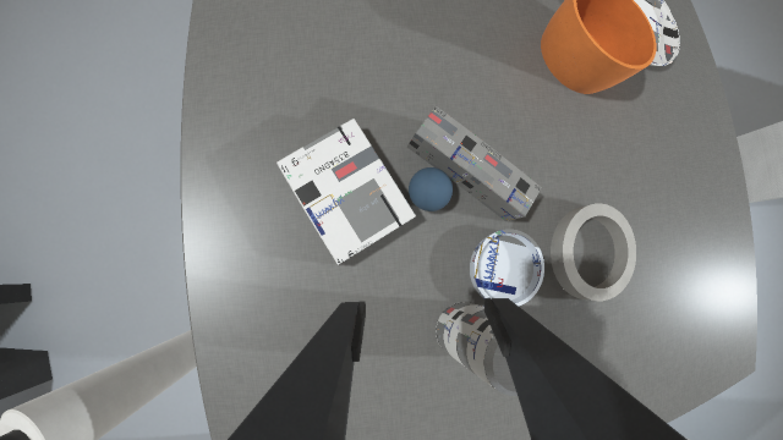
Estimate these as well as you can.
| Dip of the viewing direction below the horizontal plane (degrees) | 80 |
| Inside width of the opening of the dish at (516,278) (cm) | 6.7 |
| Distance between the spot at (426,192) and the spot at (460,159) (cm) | 4.2 |
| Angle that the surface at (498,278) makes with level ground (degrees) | 0 |
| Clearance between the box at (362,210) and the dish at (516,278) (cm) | 6.7 |
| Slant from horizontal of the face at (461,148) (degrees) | 0 |
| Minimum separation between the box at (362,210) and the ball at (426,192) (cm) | 0.7 |
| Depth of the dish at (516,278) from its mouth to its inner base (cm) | 1.4 |
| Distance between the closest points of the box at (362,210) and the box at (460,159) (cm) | 3.6 |
